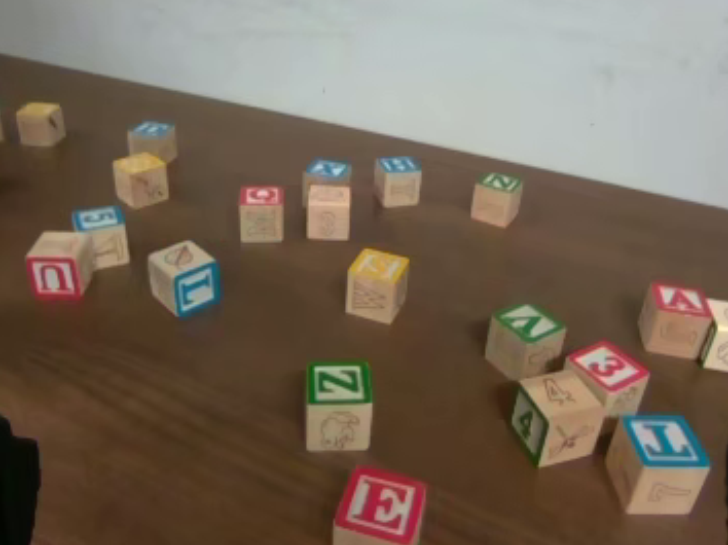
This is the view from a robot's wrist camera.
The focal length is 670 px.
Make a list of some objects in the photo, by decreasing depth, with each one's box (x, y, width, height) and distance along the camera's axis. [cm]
1. wooden alphabet block: [16, 103, 50, 43], 60.6 cm
2. wooden alphabet block: [128, 121, 49, 44], 57.7 cm
3. wooden alphabet block: [374, 156, 48, 52], 53.3 cm
4. wooden alphabet block: [302, 158, 50, 50], 52.2 cm
5. wooden alphabet block: [471, 173, 51, 55], 51.8 cm
6. wooden alphabet block: [113, 152, 58, 58], 51.7 cm
7. wooden alphabet block: [306, 185, 46, 56], 48.7 cm
8. wooden alphabet block: [239, 187, 45, 56], 47.5 cm
9. wooden alphabet block: [72, 206, 58, 63], 43.8 cm
10. wooden alphabet block: [27, 232, 68, 68], 40.5 cm
11. wooden alphabet block: [345, 249, 64, 76], 40.1 cm
12. wooden alphabet block: [148, 241, 74, 76], 39.5 cm
13. wooden alphabet block: [640, 284, 72, 76], 38.6 cm
14. wooden alphabet block: [485, 304, 81, 76], 35.4 cm
15. wooden alphabet block: [566, 341, 84, 76], 32.8 cm
16. wooden alphabet block: [306, 362, 66, 88], 31.1 cm
17. wooden alphabet block: [607, 415, 102, 99], 28.3 cm

